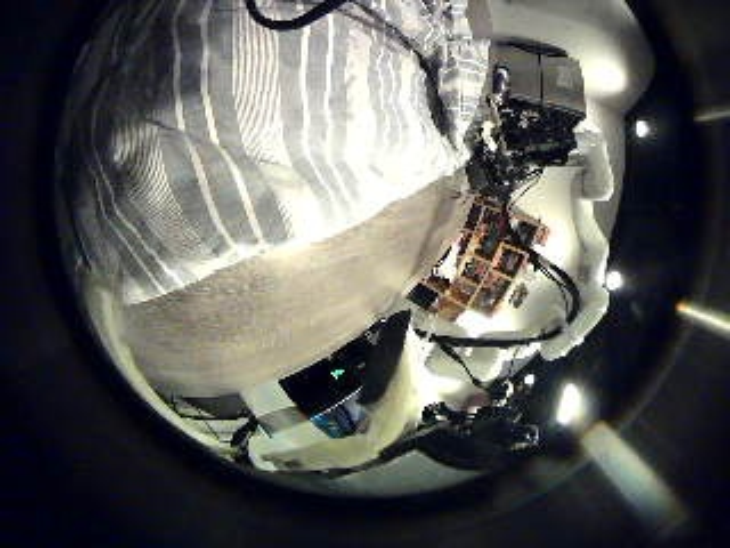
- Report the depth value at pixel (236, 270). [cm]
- About 8.7 cm
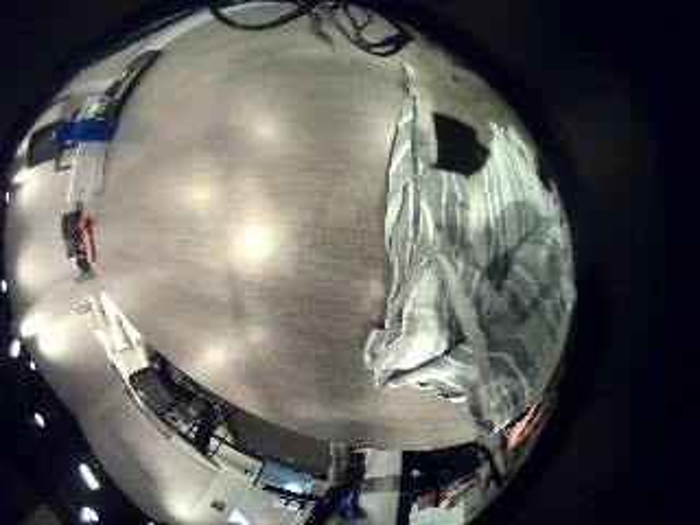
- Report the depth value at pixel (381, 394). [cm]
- About 15.1 cm
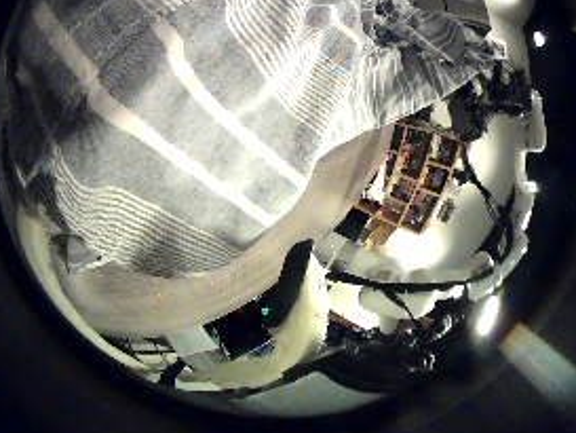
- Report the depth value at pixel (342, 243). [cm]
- About 50.0 cm
